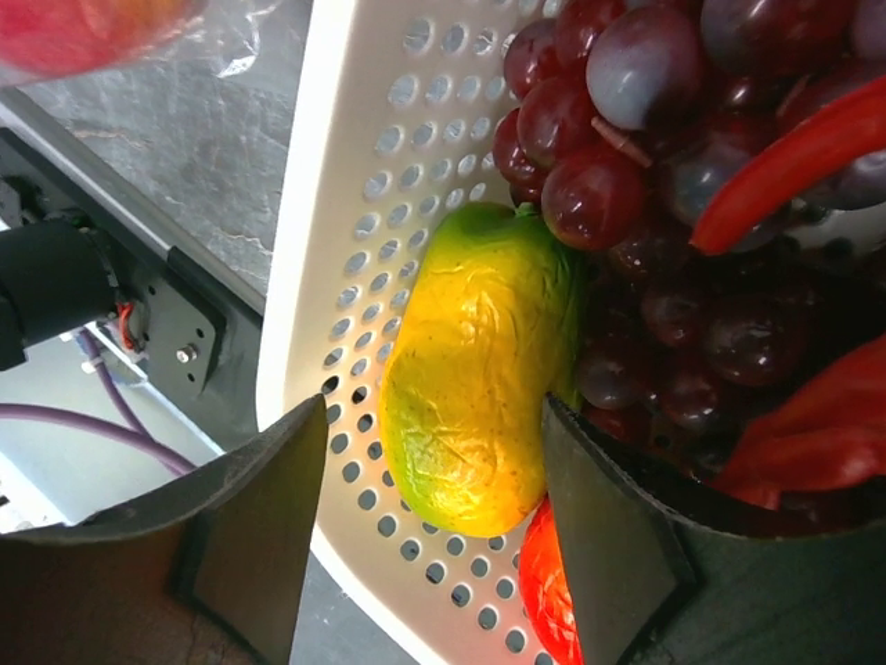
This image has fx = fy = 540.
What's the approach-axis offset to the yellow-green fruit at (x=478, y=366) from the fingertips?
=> 0.6 cm
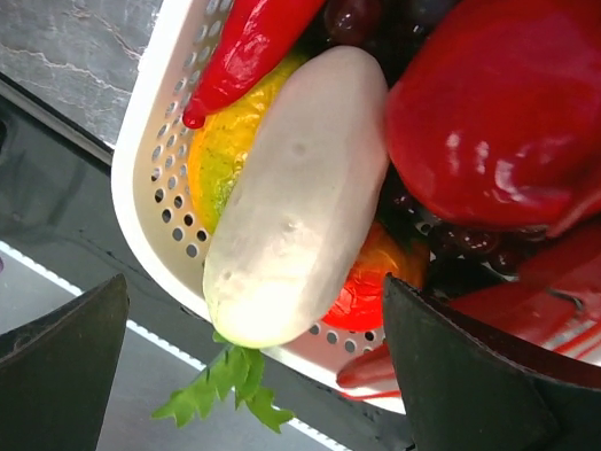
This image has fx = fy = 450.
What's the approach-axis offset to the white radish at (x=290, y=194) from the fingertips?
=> 2.8 cm
